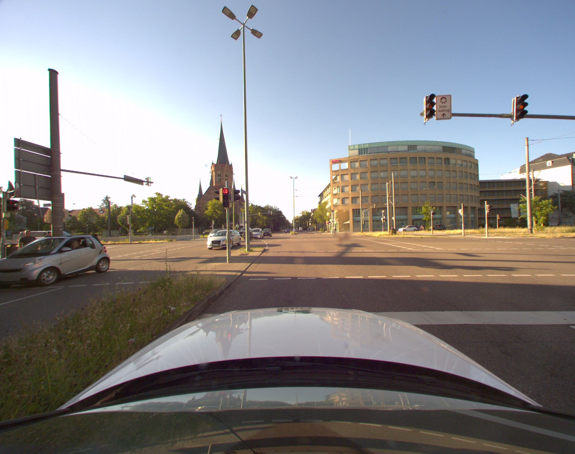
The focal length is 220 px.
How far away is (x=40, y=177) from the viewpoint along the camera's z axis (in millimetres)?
12955

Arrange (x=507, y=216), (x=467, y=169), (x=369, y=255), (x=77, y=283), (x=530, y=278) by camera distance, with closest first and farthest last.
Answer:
(x=530, y=278) < (x=77, y=283) < (x=369, y=255) < (x=467, y=169) < (x=507, y=216)

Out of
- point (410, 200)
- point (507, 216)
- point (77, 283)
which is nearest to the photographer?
point (77, 283)

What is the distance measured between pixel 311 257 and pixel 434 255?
599cm

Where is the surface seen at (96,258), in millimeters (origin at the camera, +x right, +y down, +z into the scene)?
(-7518, 1235, 8307)

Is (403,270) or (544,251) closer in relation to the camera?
(403,270)

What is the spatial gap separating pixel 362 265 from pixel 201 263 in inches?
273

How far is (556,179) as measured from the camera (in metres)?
74.8

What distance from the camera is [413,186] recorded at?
61263 millimetres

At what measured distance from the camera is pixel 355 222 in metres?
64.0

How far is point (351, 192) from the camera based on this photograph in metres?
63.8

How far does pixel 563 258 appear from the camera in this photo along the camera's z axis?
29.8ft

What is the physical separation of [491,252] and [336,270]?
9.50 metres

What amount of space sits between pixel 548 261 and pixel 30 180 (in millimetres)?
25604

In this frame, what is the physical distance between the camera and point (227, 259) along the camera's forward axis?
10.4 meters

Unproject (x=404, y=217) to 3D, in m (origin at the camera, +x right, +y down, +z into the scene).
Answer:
(32.27, -2.43, 61.71)

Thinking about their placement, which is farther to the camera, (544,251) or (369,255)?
(544,251)

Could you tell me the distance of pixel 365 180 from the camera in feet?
205

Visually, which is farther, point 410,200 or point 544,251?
point 410,200

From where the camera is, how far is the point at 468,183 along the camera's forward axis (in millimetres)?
65957

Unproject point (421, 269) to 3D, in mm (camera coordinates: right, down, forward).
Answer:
(4277, 1436, 7102)

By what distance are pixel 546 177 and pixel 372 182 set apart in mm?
69270

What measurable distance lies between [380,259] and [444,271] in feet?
9.04
